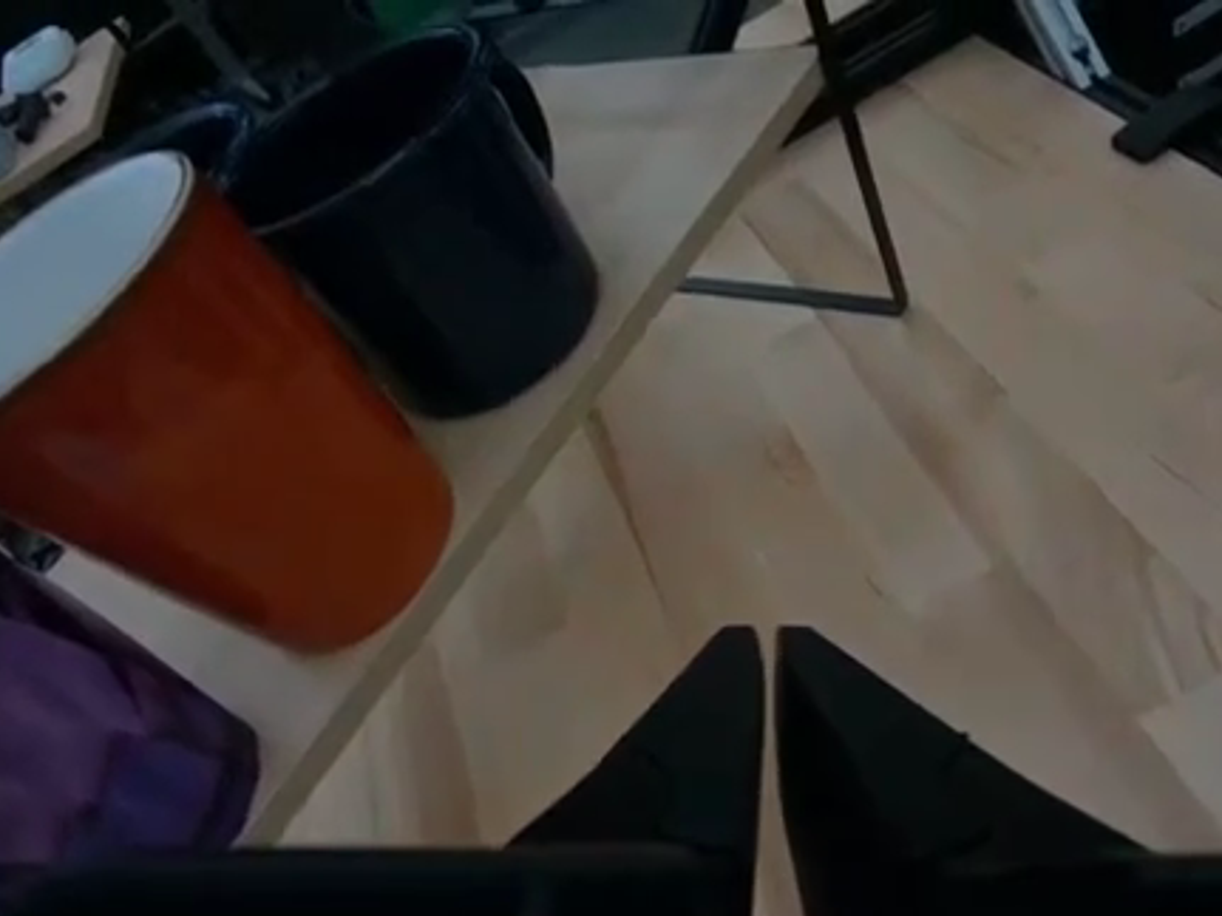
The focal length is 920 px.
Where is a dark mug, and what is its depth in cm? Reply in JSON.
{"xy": [392, 188], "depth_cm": 25.1}
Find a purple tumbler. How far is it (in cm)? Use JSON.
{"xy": [7, 750], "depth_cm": 20.2}
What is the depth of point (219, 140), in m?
0.305
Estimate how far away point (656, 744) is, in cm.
7.4
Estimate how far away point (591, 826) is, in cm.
6.1
